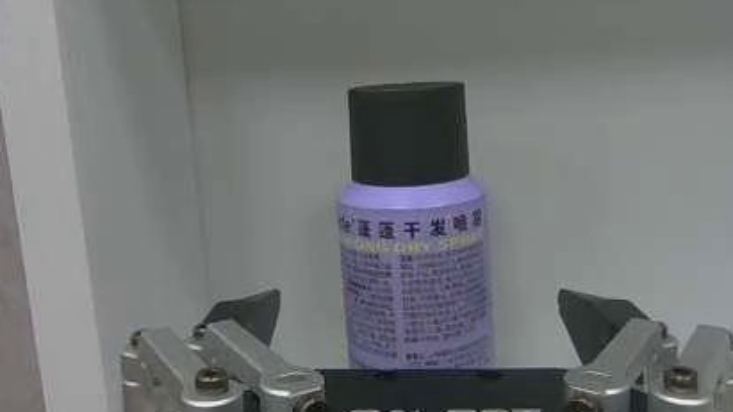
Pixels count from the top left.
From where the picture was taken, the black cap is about 19 cm away.
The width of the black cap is 3 cm.
